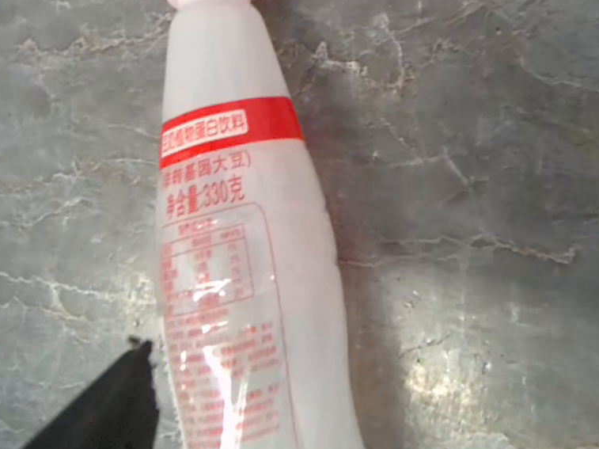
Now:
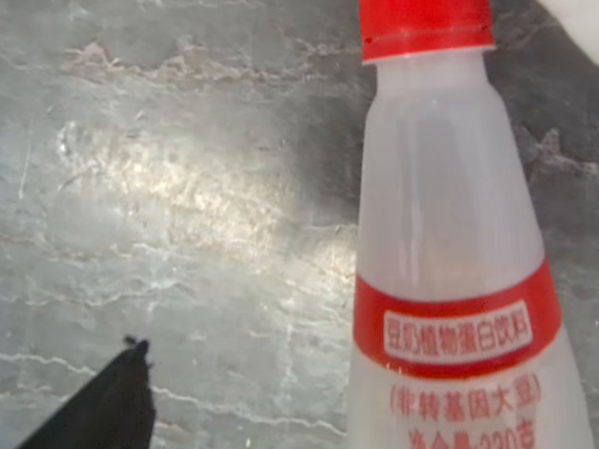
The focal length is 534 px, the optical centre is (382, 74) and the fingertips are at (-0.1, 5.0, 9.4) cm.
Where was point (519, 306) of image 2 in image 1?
[239, 112]
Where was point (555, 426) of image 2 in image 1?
[259, 183]
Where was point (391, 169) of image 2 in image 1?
[174, 51]
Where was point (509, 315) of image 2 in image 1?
[230, 116]
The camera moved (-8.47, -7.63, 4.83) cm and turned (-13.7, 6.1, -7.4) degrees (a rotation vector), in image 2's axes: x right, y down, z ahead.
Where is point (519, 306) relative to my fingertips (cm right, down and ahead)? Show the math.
Same point in image 1: (239, 112)
Lens distortion: small
Without the rotation = (239, 112) rotated by (13.7, -6.1, 7.4) degrees = (178, -41)
Disparity in y = -41 − 306 = -347 px
Pixels from centre = -41 − 74 = -115 px
Depth = (focal length × move down − pixels from centre × move ahead) ÷ disparity = (534 × (-7.63) − (-115) × 4.83) ÷ (-347) = (-4074.42 − (-555.45)) ÷ (-347) = -3518.97 ÷ (-347) = 10.1 cm
Right of the camera ≈ 2.6 cm
Down from the camera ≈ 4.1 cm
From the fingertips = (right, down, depth) − fingertips = (2.6, 4.1, 10.1) − (-0.1, 5.0, 9.4) = (2.7, -0.9, 0.7) cm
Between the fingers? maybe
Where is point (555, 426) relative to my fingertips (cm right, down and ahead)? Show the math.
Same point in image 1: (259, 183)
Lens distortion: small
Without the rotation = (259, 183) rotated by (13.7, -6.1, 7.4) degrees = (195, 35)
Disparity in y = 35 − 426 = -391 px
Pixels from centre = 35 − 74 = -39 px
Depth = (focal length × move down − pixels from centre × move ahead) ÷ disparity = (534 × (-7.63) − (-39) × 4.83) ÷ (-391) = (-4074.42 − (-188.37)) ÷ (-391) = -3886.05 ÷ (-391) = 9.9 cm
Right of the camera ≈ 3.2 cm
Down from the camera ≈ 6.1 cm
From the fingertips = (right, down, depth) − fingertips = (3.2, 6.1, 9.9) − (-0.1, 5.0, 9.4) = (3.3, 1.1, 0.5) cm
Between the fingers? maybe
